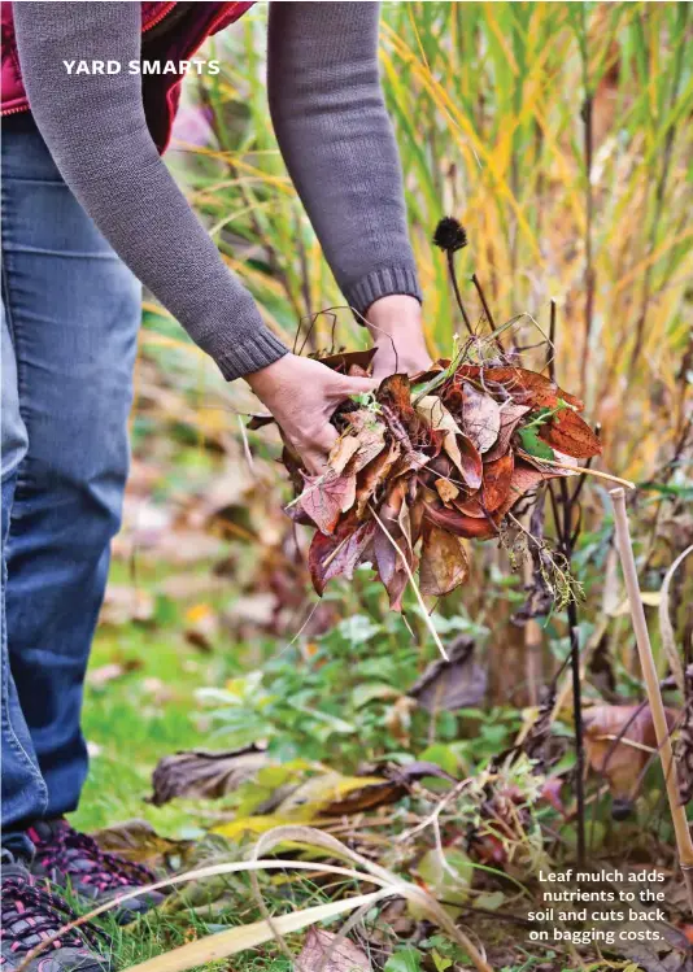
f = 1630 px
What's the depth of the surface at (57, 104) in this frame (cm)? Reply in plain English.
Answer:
The scene depth at the surface at (57, 104) is 165 centimeters.
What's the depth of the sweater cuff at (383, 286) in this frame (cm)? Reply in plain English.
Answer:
The scene depth at the sweater cuff at (383, 286) is 189 centimeters.
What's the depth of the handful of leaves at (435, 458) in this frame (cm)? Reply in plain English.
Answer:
The scene depth at the handful of leaves at (435, 458) is 167 centimeters.
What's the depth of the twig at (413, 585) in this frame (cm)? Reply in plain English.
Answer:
The scene depth at the twig at (413, 585) is 162 centimeters.
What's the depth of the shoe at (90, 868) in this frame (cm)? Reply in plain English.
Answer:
The scene depth at the shoe at (90, 868) is 203 centimeters.
